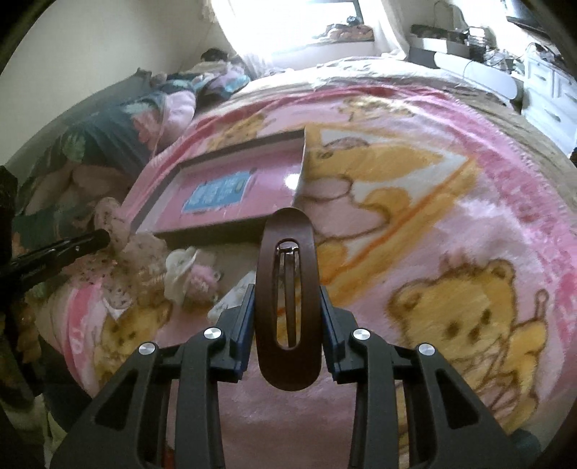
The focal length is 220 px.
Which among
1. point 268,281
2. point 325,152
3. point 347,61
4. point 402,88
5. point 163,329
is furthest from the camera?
point 347,61

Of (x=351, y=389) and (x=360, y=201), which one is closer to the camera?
(x=351, y=389)

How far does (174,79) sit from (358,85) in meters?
1.887

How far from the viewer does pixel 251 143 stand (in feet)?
1.314

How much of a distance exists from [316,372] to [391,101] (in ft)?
2.140

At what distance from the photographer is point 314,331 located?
9.3cm

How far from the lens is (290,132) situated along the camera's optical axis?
37.4 cm

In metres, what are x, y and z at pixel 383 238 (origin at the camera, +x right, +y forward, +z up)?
(0.102, 0.215, -0.001)

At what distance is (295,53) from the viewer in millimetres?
1999

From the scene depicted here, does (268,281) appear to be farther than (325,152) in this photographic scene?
No

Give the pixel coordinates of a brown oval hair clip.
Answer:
(289, 307)

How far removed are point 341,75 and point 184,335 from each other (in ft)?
3.562

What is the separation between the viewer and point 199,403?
0.043 m

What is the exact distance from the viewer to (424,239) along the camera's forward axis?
0.198m

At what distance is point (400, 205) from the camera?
237 millimetres

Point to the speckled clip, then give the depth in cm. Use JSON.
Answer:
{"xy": [110, 219], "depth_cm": 16.8}

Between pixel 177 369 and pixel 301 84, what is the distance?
112.9 centimetres

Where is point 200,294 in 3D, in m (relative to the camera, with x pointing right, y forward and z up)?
(-0.085, 0.202, -0.057)

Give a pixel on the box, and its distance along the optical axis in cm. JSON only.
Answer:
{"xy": [216, 230], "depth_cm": 25.3}

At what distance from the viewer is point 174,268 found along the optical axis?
0.721 ft
